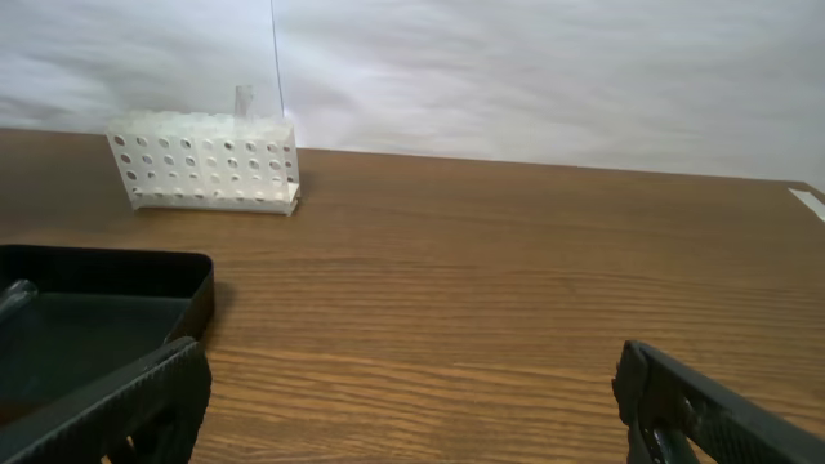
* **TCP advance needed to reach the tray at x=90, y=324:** 176 millimetres
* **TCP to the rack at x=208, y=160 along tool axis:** 351 millimetres
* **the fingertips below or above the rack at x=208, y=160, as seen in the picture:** Below
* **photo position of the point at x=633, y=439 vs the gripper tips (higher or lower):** Lower
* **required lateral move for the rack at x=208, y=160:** Left
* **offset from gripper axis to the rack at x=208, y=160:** Left by 220 millimetres, then down by 66 millimetres
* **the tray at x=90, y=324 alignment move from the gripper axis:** Left by 252 millimetres, then down by 141 millimetres
